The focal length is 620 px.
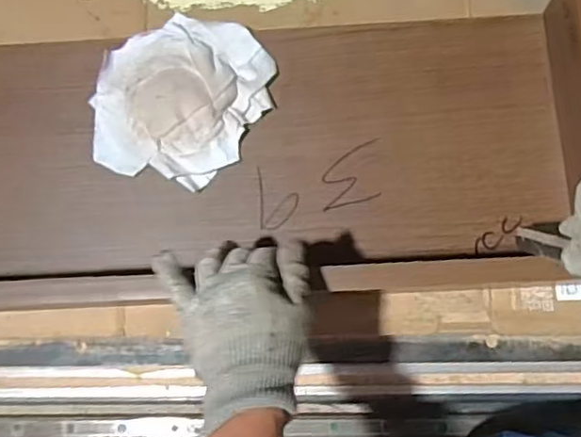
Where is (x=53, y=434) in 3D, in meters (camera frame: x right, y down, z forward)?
(-0.266, 0.242, 0.741)

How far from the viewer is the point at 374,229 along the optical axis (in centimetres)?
60.8

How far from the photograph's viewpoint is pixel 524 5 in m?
0.655

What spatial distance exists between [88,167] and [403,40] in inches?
14.01

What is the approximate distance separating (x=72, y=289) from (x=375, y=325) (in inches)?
11.15

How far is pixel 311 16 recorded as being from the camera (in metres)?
0.666

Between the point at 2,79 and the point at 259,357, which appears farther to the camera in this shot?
the point at 2,79

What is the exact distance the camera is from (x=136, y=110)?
0.646 m

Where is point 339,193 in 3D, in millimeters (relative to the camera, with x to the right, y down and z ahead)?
(50, -26, 619)

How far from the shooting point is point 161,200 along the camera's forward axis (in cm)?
63.0

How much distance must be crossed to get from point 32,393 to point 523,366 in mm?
515

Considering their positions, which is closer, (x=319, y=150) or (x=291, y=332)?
(x=291, y=332)

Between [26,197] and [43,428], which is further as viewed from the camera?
[43,428]

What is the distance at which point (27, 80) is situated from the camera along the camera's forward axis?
0.668 meters

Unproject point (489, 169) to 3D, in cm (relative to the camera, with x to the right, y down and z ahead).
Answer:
(20.1, -5.0, 60.7)

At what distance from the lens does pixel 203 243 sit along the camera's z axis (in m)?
0.617

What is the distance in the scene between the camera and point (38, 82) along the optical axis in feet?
2.181

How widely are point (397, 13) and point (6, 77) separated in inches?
16.84

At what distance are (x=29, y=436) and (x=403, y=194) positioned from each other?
0.504 meters

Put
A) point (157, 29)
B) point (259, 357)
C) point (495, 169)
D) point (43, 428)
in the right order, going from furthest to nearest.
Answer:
1. point (43, 428)
2. point (157, 29)
3. point (495, 169)
4. point (259, 357)

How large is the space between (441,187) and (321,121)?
0.459 feet

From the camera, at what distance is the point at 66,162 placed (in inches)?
25.72

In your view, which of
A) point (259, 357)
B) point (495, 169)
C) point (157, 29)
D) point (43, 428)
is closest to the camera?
point (259, 357)
